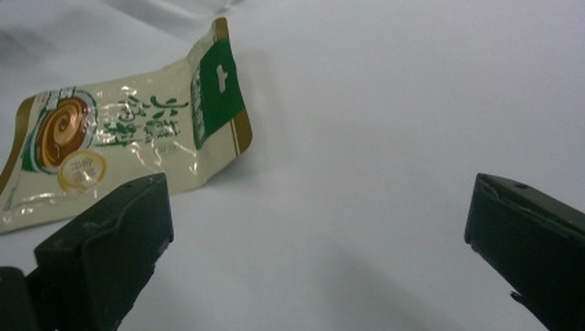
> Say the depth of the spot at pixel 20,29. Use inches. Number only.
13.0
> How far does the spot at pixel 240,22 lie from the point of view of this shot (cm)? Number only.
29.4
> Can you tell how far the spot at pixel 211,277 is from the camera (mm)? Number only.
154
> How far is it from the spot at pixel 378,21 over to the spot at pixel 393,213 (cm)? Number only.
19.3
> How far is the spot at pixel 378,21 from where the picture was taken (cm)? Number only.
27.3
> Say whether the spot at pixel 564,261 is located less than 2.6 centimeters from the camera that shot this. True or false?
false
